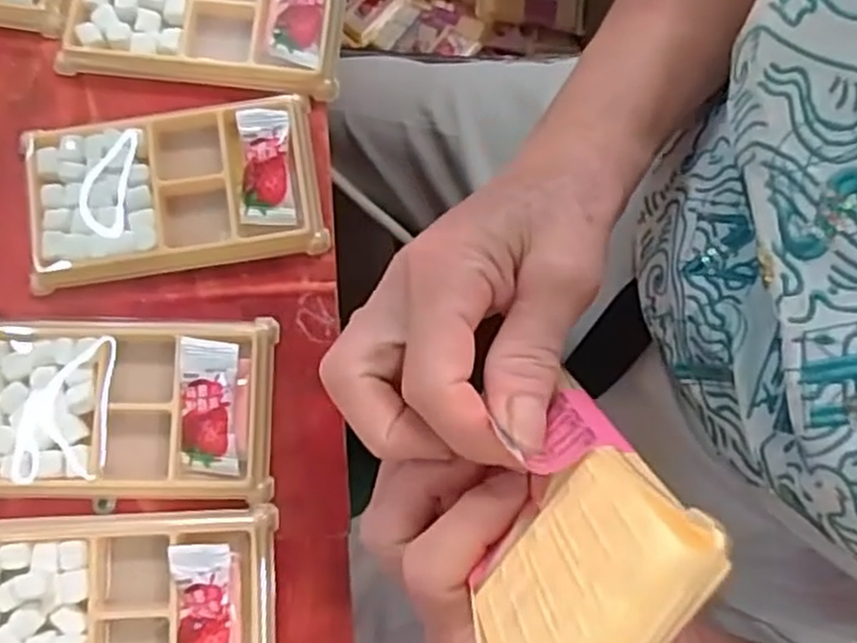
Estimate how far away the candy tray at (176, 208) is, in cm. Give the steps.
Edge pixels: (27, 216), (318, 174)
True size ≈ 13.8 cm
Size in pixels = √((318 - 27)² + (216 - 174)²) = 294 px
Focal length ≈ 760 px
Depth = focal length × true size / size in pixels = 760 × 13.8 / 294 = 35.7 cm
